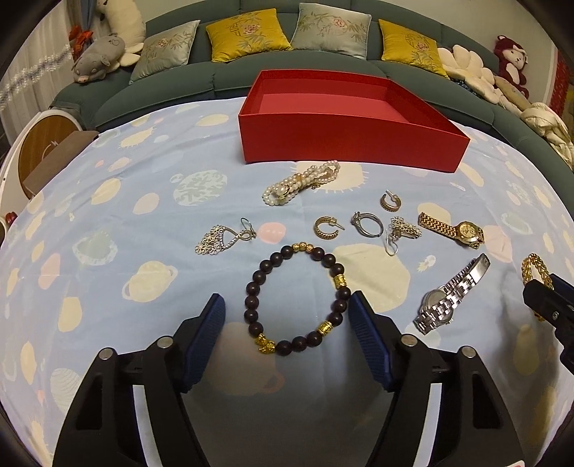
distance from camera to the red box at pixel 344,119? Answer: about 160 millimeters
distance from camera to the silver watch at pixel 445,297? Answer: about 113 millimeters
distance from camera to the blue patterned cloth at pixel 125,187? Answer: about 192 millimeters
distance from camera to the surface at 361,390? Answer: about 89 millimeters
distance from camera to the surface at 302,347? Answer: about 104 millimeters
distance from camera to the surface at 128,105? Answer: about 671 millimeters
